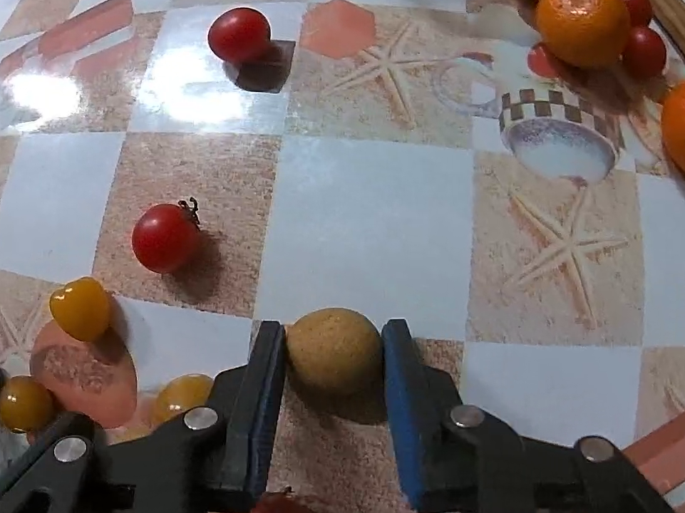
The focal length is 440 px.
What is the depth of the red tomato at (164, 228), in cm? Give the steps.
Physical span ~ 2.1 cm
Edges: (160, 204), (172, 272)
Span in the image = sqrt((172 - 160)**2 + (272 - 204)**2) = 69 px
Distance = focal length * physical span / span in the image = 440 * 2.1 / 69 = 13.4 cm
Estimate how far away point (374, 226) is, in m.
0.139
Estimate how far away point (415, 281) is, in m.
0.133
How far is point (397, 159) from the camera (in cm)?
14.4
